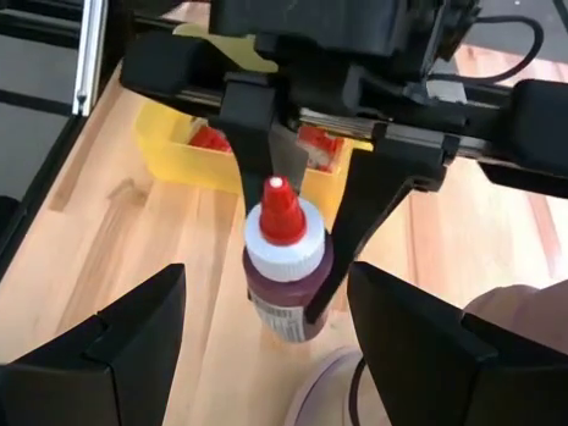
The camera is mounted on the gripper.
How far the fingers are from the bottle located at (285,264)?

1.9 cm, roughly.

